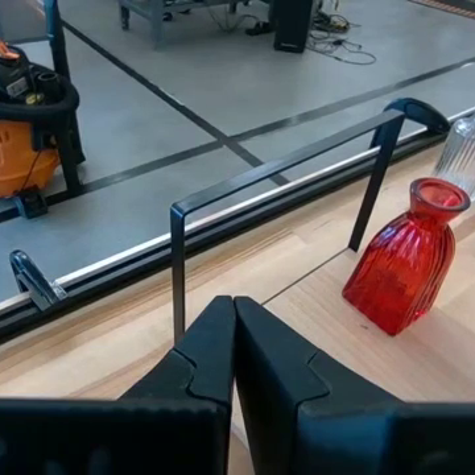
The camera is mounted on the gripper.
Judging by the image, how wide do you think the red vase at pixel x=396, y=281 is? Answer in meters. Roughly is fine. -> About 0.05 meters
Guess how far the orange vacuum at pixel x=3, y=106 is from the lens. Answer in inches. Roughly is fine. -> About 60 inches
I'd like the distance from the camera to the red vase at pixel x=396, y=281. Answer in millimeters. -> About 309 millimeters
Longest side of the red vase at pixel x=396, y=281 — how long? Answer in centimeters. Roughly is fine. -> About 12 centimeters
